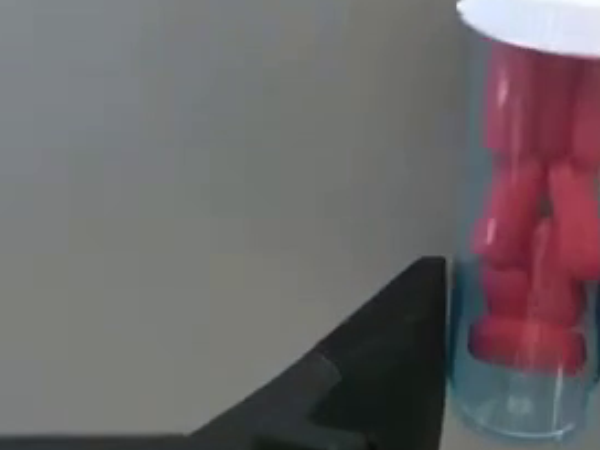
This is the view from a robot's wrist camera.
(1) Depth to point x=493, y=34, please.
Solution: Maybe 7.7 centimeters.
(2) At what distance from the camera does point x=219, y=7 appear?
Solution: It's roughly 9.5 centimeters from the lens.
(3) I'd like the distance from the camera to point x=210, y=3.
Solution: 9.5 centimeters, roughly.
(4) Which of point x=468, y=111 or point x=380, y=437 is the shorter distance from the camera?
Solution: point x=380, y=437
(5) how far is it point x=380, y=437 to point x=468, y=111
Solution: Estimated: 4.7 centimeters.
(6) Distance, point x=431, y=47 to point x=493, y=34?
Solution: Roughly 1.6 centimeters in a straight line.
